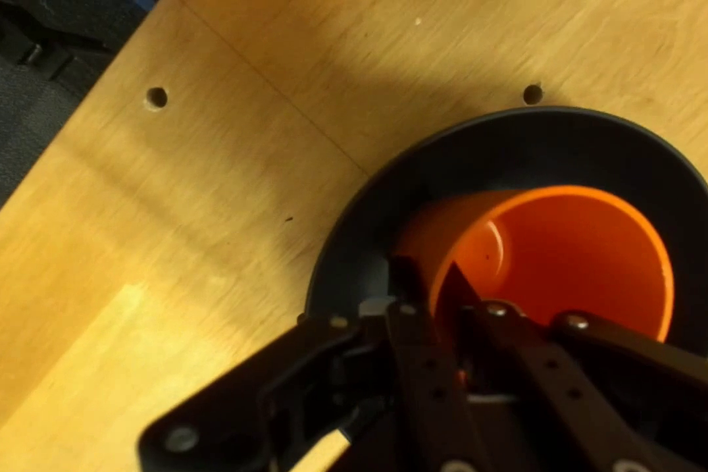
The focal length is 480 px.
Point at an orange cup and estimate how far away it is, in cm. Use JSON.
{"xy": [566, 257], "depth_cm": 19.5}
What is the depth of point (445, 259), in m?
0.142
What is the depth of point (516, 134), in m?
0.182
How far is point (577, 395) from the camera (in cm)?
8.8
